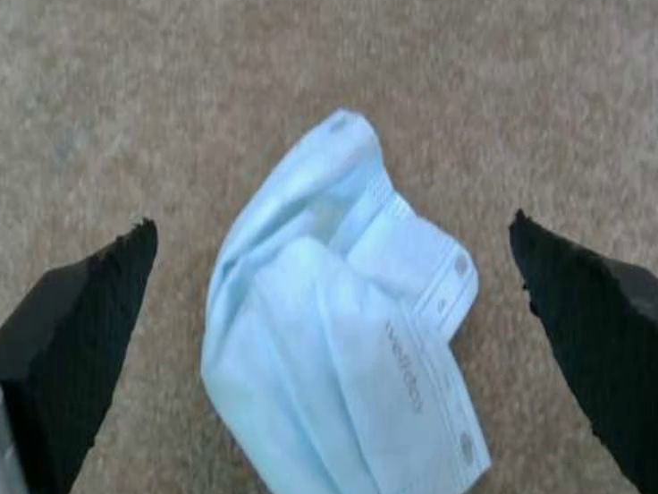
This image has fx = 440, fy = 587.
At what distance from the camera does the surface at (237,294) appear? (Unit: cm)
About 14.7 centimeters.
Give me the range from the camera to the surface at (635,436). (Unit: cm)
Estimated at 8.5 centimeters.
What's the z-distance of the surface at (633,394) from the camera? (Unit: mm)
86 millimeters or so.
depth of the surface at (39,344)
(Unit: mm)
Roughly 73 millimeters from the viewpoint.
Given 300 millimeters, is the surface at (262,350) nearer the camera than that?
Yes.
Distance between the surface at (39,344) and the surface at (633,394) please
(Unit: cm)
Straight line: 10.9 centimeters.
